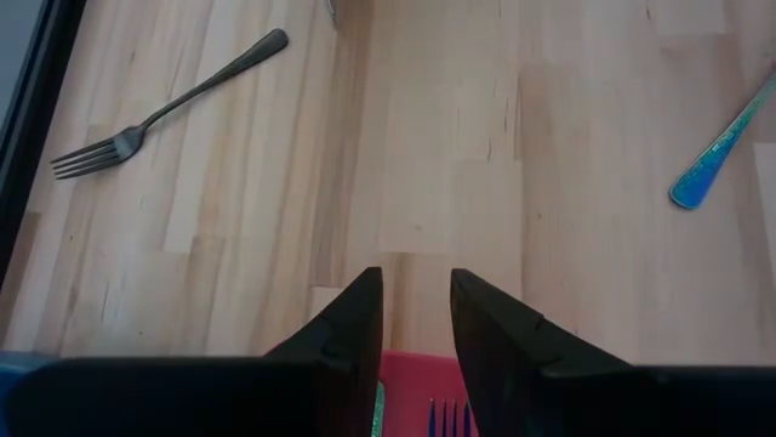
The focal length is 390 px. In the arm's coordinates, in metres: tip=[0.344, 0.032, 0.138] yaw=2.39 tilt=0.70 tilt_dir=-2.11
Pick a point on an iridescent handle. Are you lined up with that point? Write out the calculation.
Iridescent handle: pixel (688, 192)
Where the gripper would land if lowered straight down: (448, 326)
Gap right in the image: about 0.152 m
Gap up in the image: about 0.078 m
Image right, in the arm's axes = (cos(yaw), sin(yaw)) = (cos(2.39), sin(2.39)) = (-0.731, 0.683)
Image up, in the arm's axes = (-sin(yaw), cos(yaw)) = (-0.683, -0.731)
Move = gap right * image right + gap up * image up = 0.152 * (-0.731, 0.683) + 0.078 * (-0.683, -0.731) = (-0.164, 0.047) m
Target = tip + move = (0.344, 0.032) + (-0.164, 0.047) = (0.180, 0.079) m
Distance to move = sqrt((-0.164)^2 + 0.047^2) = 0.171 m
Lined up (within 0.02 m)? 0.171 >= 0.02, so no
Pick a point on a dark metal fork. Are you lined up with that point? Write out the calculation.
Dark metal fork: pixel (109, 152)
Where the gripper would land if lowered straight down: (448, 326)
Gap right in the image: about -0.262 m
Gap up in the image: about 0.137 m
Image right, in the arm's axes = (cos(yaw), sin(yaw)) = (cos(2.39), sin(2.39)) = (-0.731, 0.683)
Image up, in the arm's axes = (-sin(yaw), cos(yaw)) = (-0.683, -0.731)
Move = gap right * image right + gap up * image up = -0.262 * (-0.731, 0.683) + 0.137 * (-0.683, -0.731) = (0.098, -0.279) m
Target = tip + move = (0.344, 0.032) + (0.098, -0.279) = (0.442, -0.247) m
Distance to move = sqrt(0.098^2 + (-0.279)^2) = 0.296 m
Lined up (within 0.02 m)? 0.296 >= 0.02, so no
